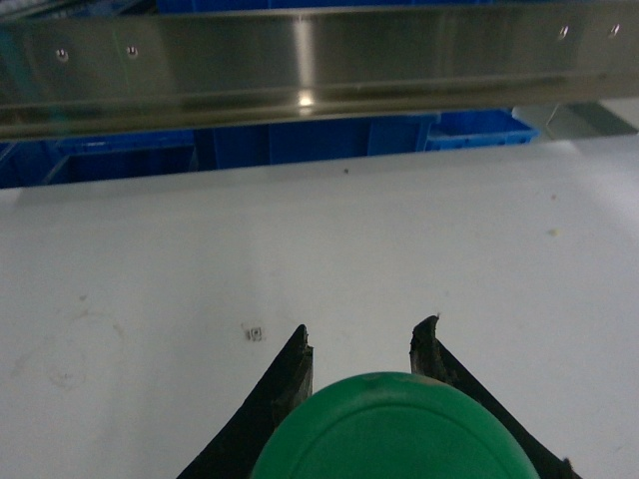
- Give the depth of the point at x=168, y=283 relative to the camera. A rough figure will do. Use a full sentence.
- Along the camera's viewing axis, the point at x=168, y=283 is 36 cm out.
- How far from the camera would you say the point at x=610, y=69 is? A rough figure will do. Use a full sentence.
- From the lens, the point at x=610, y=69 is about 42 cm away.
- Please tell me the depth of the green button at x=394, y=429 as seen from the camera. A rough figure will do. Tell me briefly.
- The depth of the green button at x=394, y=429 is 6 cm.
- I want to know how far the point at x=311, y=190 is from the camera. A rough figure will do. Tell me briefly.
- The point at x=311, y=190 sits 45 cm from the camera.
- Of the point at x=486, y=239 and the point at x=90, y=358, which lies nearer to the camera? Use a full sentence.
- Between the point at x=486, y=239 and the point at x=90, y=358, the lens is nearest to the point at x=90, y=358.
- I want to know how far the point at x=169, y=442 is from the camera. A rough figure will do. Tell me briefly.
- The depth at the point at x=169, y=442 is 26 cm.
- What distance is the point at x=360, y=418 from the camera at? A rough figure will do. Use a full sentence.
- The point at x=360, y=418 has a depth from the camera of 7 cm.
